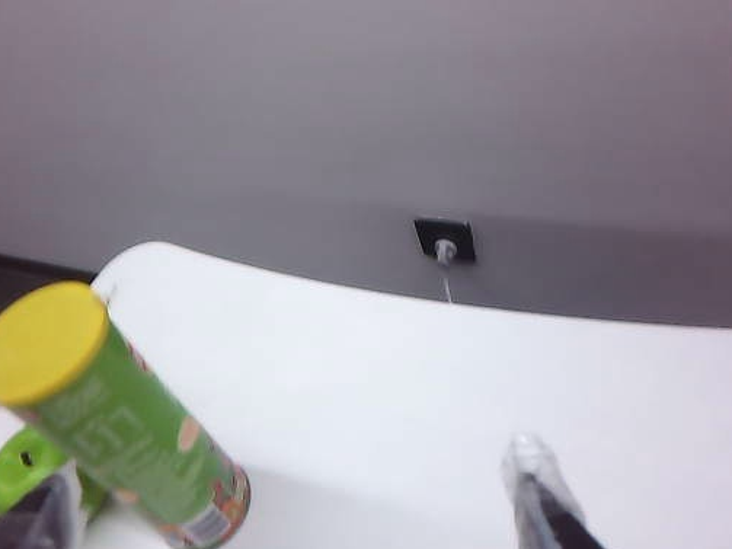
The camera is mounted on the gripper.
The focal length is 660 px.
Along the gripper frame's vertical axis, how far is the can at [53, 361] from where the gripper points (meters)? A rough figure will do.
It's 0.14 m down.
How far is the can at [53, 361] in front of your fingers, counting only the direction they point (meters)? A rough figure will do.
The can at [53, 361] is 0.18 m ahead.
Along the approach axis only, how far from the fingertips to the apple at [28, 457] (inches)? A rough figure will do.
Around 10 in forward.
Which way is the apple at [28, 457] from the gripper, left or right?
I'd say left.
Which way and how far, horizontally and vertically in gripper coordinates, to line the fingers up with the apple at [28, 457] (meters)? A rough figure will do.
Shift 0.22 m left and 0.30 m down.
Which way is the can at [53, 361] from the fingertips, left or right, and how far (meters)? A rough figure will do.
Should be 0.13 m left.
